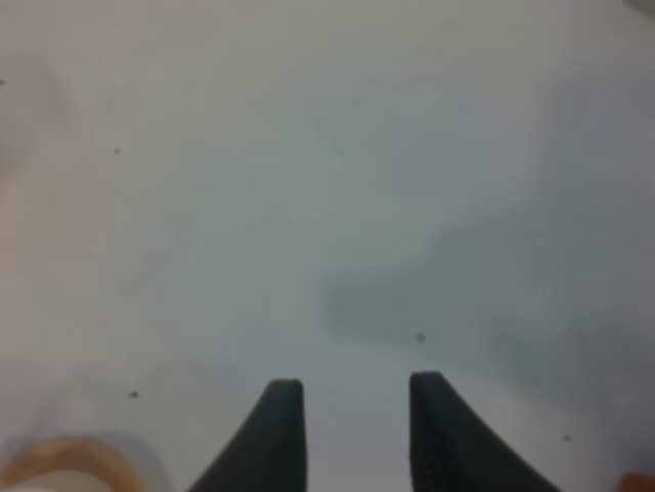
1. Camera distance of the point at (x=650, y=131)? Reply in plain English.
Around 29.7 centimeters.
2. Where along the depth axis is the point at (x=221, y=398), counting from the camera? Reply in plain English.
The depth is 26.8 centimeters.
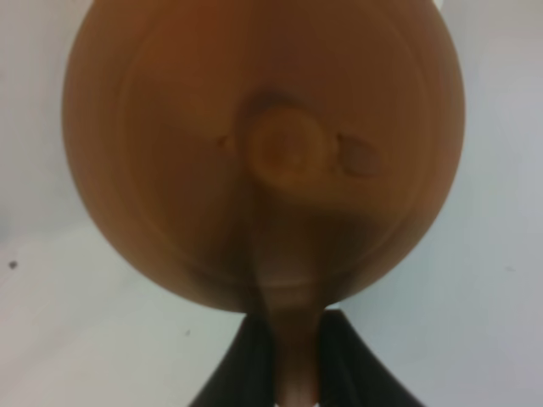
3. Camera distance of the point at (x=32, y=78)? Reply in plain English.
Around 13.7 centimeters.
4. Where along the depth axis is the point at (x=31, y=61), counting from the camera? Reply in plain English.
The depth is 13.5 centimeters.
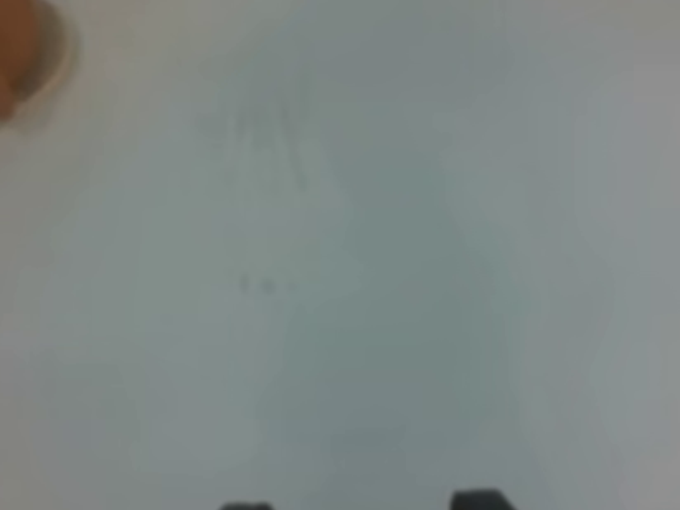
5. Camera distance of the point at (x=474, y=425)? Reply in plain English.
Around 39.3 centimeters.
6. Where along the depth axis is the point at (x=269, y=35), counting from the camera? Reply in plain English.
The depth is 54.8 centimeters.
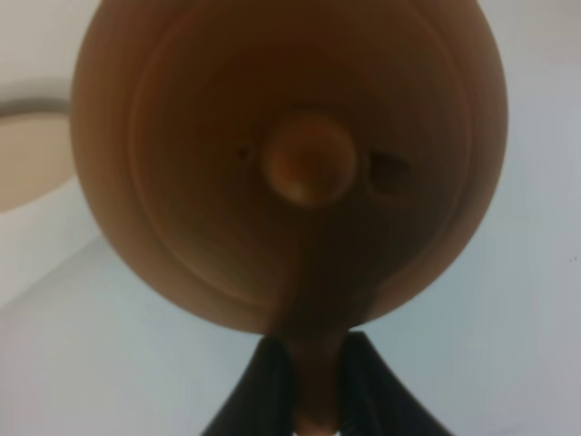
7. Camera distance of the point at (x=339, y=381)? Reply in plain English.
Around 11.0 centimeters.
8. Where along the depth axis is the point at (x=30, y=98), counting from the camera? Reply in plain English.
The depth is 24.5 centimeters.
